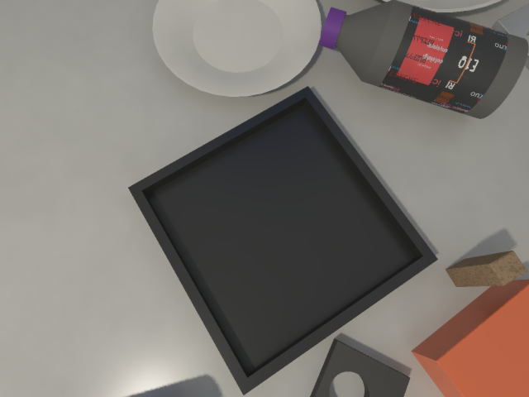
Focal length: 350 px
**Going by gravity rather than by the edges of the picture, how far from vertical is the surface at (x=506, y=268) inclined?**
90 deg.

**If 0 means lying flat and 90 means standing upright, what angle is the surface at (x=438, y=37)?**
14 deg.

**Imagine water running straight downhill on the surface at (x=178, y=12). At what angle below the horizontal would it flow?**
24 deg.

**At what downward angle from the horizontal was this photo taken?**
75 deg.

